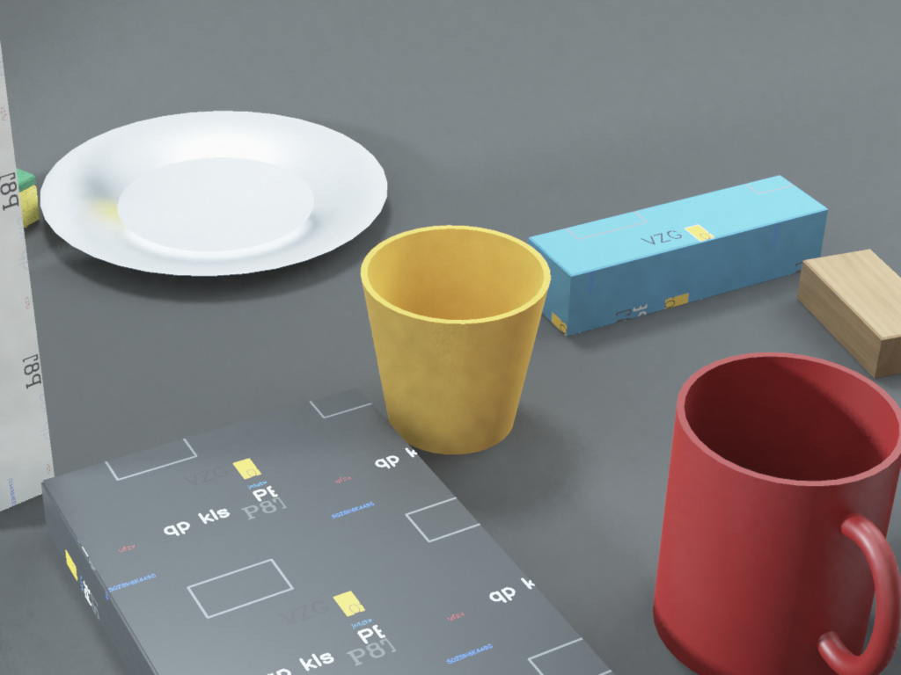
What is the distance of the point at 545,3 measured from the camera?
133.0 cm

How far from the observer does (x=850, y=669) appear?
689mm

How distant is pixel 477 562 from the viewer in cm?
74.3

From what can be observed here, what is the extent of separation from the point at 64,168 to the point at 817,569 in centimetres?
56.5

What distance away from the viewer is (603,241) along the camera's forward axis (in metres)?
0.953

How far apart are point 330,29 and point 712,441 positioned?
62.6 centimetres

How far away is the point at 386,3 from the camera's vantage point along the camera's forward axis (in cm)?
132.3

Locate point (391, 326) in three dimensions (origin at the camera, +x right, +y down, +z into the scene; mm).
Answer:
(-27, -5, 813)

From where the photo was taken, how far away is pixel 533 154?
44.18 inches

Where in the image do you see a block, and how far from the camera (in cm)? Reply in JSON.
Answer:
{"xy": [857, 306], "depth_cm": 92.8}

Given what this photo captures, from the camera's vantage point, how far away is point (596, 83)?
121.4 centimetres

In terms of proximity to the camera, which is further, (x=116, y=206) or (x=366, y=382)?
(x=116, y=206)

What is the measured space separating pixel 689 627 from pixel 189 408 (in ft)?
0.952

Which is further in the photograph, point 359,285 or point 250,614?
point 359,285

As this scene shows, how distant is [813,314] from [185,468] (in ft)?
1.216

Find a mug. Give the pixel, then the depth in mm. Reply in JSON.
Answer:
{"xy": [774, 538], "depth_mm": 677}

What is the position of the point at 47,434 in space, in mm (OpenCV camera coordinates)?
(-185, 45, 805)

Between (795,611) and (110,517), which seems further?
(110,517)

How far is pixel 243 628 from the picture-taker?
706 millimetres
